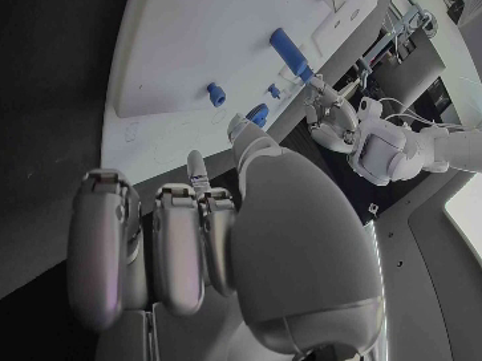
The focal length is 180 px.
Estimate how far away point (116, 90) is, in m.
0.09
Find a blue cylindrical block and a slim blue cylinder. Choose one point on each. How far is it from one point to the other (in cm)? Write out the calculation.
Blue cylindrical block: at (215, 93), depth ≈ 13.8 cm
Slim blue cylinder: at (294, 57), depth ≈ 13.6 cm
Difference across the image ≈ 7.1 cm
Depth difference = 13.8 − 13.6 = 0.2 cm
Straight-line distance = √(difference across the image² + depth difference²) = √(7.1² + 0.2²) = 7.1 cm
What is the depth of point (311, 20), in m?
0.18
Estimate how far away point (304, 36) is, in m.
0.20
